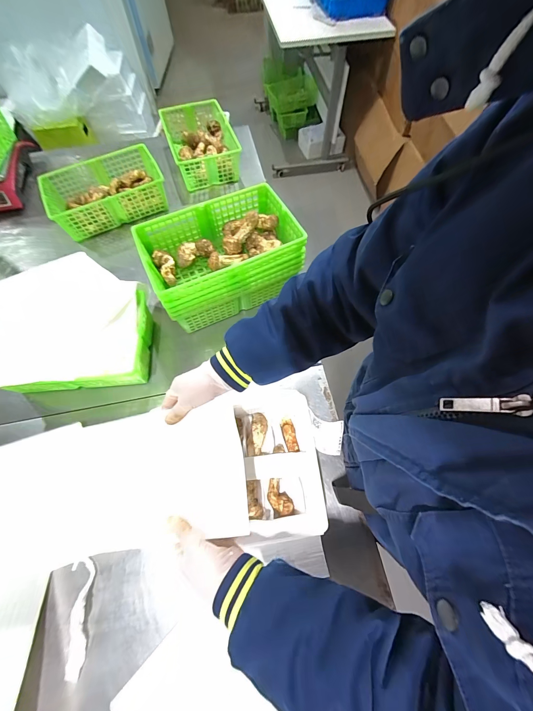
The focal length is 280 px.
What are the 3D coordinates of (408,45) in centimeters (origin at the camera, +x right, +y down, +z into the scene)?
(8.7, -18.9, 17.5)

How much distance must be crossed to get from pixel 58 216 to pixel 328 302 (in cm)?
82.8

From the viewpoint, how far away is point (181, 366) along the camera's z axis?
0.693 m

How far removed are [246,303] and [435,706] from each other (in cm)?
66.8

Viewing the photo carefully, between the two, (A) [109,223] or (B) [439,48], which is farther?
(A) [109,223]

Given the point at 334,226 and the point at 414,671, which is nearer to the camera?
the point at 414,671

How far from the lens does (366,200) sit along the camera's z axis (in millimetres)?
2268

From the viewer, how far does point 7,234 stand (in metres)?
0.856

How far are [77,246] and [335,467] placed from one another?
966 millimetres

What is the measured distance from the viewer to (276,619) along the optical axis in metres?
0.272

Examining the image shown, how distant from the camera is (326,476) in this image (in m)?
0.576

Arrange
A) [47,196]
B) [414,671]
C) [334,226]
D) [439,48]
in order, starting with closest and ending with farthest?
[439,48] → [414,671] → [47,196] → [334,226]

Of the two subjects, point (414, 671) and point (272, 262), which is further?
point (272, 262)

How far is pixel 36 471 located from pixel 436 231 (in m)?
0.720

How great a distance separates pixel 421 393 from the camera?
0.196 m

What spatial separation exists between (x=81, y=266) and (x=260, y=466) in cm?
60.2

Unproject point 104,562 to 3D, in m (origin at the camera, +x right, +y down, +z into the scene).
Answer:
(-0.296, 0.379, 0.504)

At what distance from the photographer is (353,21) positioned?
151.0 cm

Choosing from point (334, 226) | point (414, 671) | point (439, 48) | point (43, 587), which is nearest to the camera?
point (439, 48)

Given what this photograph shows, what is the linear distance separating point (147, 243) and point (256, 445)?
0.524 m

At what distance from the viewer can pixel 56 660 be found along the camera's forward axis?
1.472ft

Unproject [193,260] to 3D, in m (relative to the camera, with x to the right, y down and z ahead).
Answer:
(-0.178, -0.229, 0.677)

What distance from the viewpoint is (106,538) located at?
432mm
